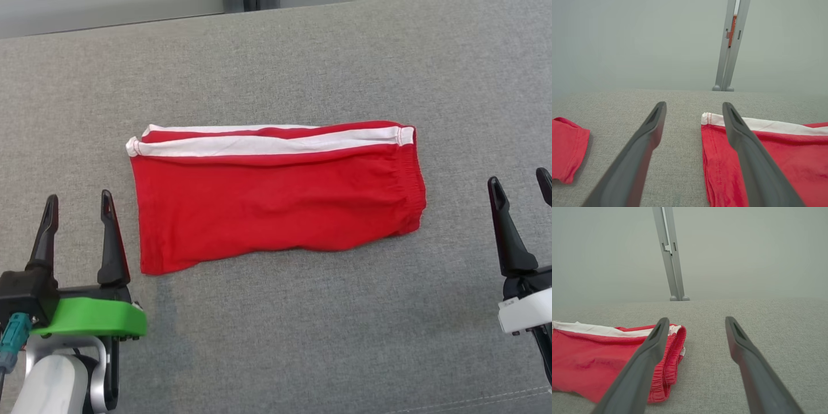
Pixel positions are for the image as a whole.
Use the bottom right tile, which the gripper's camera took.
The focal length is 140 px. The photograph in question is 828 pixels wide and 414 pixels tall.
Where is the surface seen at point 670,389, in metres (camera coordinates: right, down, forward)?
(-0.028, 0.116, 0.206)

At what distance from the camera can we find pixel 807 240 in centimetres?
53.1

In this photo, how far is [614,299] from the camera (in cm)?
83.1

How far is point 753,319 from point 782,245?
1.400 feet

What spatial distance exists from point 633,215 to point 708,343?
0.62 m

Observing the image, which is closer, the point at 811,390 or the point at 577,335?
the point at 811,390

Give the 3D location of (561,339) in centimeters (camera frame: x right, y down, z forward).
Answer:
(-27.6, 6.3, 29.7)

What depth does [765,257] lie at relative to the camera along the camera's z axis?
23.11 inches

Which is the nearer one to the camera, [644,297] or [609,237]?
[609,237]

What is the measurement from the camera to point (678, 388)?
207 millimetres

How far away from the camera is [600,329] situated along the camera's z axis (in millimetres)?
288

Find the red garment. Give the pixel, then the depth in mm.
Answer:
(588, 362), 227 mm

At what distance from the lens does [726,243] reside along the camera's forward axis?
0.58 metres

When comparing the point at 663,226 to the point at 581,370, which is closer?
the point at 581,370

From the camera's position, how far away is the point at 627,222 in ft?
1.97

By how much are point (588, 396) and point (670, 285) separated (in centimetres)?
59.8

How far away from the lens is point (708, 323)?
1.060ft

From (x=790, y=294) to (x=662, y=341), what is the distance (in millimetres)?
753
